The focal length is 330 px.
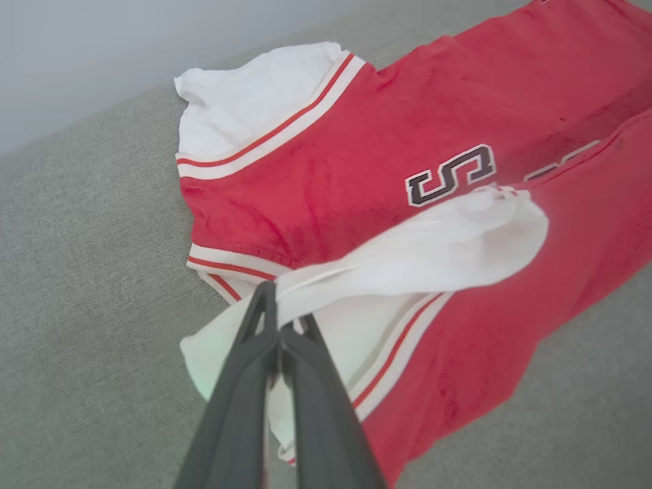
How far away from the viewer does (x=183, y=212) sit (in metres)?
0.228

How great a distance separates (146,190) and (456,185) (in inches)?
8.64

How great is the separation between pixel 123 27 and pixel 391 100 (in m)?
0.295

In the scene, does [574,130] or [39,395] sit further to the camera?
[574,130]

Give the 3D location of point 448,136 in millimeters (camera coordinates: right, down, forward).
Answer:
(86, -76, 247)

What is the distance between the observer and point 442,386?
0.661 feet

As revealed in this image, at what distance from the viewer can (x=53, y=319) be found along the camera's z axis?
0.664 ft

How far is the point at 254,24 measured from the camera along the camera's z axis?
0.389 m

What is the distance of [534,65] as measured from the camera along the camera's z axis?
11.64 inches

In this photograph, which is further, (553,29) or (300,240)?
(553,29)

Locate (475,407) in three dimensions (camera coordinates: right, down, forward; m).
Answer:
(0.085, 0.094, 0.204)

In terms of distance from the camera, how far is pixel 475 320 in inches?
8.04

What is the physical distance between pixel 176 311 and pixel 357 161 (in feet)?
0.519

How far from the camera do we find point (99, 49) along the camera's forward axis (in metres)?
0.327

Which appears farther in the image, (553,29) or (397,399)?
(553,29)

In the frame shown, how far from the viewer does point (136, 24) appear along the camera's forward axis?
323 millimetres

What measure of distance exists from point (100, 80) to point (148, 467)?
40.3 centimetres

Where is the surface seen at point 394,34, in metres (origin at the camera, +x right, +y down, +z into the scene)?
(0.062, -0.191, 0.306)

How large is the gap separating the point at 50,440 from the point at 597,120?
1.465 ft

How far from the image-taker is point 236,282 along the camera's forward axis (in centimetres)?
21.0

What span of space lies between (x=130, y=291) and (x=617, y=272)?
0.319 m
